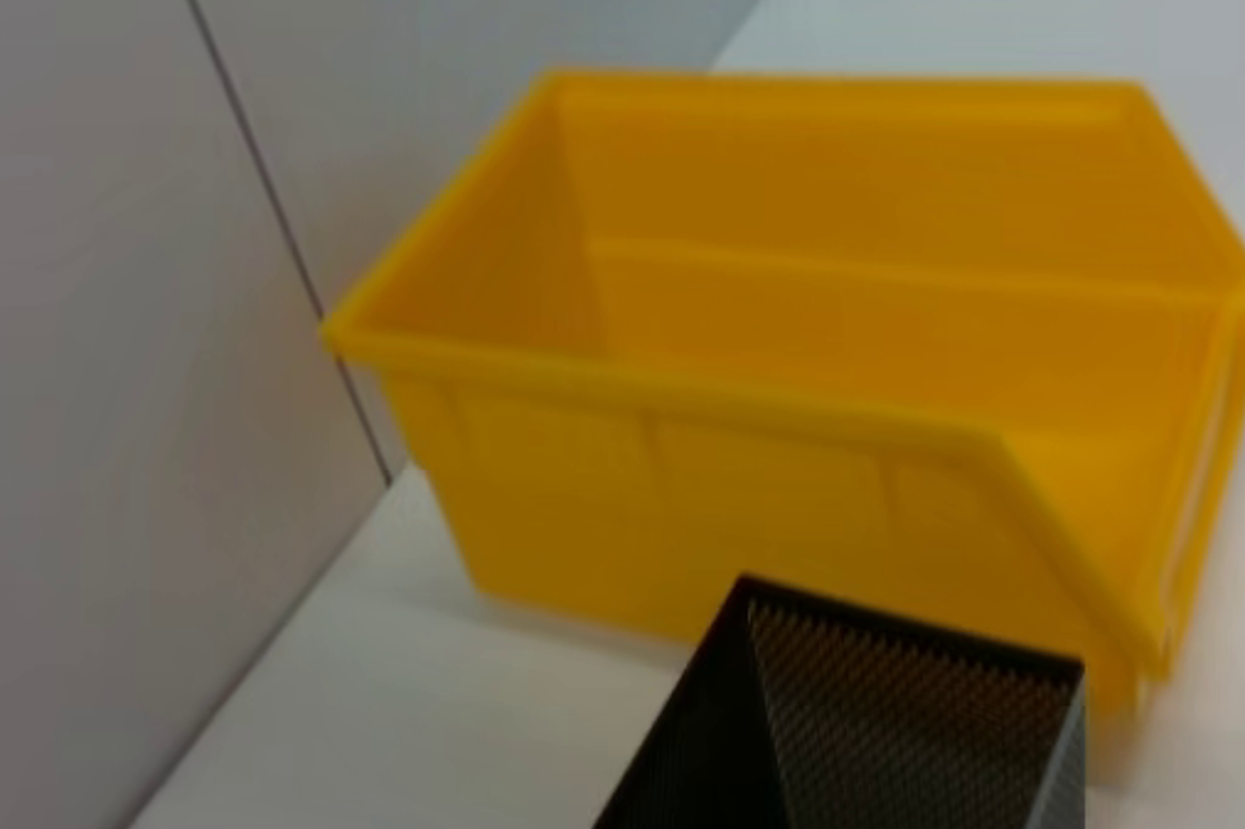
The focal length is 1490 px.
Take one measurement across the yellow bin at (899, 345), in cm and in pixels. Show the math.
Real size ≈ 25.1 cm
Opposite edges: (368, 277), (1243, 415)
Size in pixels = √((1243 − 368)² + (415 − 277)²) = 886 px
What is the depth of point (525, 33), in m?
0.582
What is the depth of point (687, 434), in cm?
37.5
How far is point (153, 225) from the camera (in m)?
0.432
